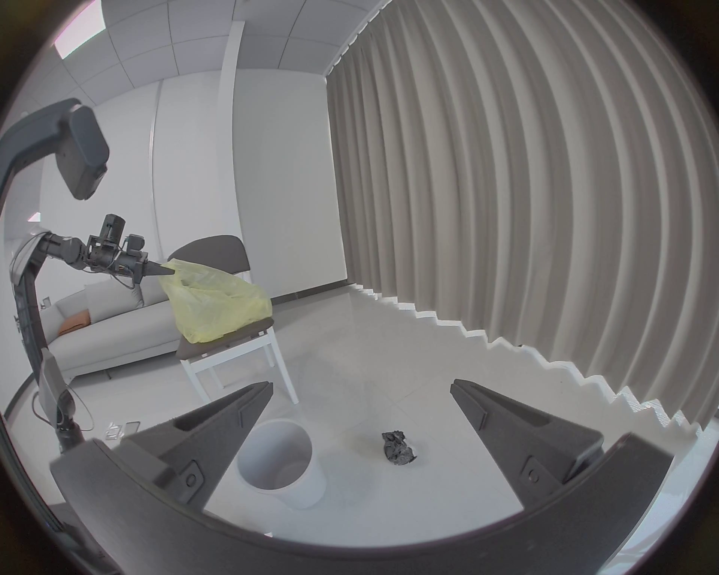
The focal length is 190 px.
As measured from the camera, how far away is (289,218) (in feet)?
6.754

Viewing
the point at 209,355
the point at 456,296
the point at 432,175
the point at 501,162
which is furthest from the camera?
the point at 456,296

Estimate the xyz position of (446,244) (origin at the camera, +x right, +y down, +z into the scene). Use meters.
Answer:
(0.573, -0.279, 1.185)

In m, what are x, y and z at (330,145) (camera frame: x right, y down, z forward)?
(-0.363, -1.783, 2.087)

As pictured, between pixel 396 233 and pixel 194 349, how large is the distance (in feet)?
4.968

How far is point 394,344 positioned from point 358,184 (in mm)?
1582

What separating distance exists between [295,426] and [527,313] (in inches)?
46.47

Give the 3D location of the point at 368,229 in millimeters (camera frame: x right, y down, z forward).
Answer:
(95, -571, 1875)

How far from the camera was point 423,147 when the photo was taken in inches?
43.69

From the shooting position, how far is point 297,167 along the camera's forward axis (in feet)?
6.471

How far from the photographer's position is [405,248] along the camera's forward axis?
5.143ft

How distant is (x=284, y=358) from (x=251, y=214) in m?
1.560

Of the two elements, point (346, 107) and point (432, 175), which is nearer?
point (432, 175)

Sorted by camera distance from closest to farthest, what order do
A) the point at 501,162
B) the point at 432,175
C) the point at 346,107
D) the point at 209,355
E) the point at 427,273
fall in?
the point at 209,355 → the point at 501,162 → the point at 432,175 → the point at 427,273 → the point at 346,107

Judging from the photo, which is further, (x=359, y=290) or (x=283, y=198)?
(x=359, y=290)

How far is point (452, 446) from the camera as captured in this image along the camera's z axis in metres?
0.522

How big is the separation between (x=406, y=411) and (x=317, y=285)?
1882 millimetres

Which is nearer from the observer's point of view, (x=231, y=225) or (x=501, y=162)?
(x=501, y=162)

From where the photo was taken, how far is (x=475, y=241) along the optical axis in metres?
0.996

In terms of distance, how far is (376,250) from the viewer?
190.1cm

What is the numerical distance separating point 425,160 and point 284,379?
1527mm

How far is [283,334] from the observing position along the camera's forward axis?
148.7 cm

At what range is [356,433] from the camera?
64.4cm
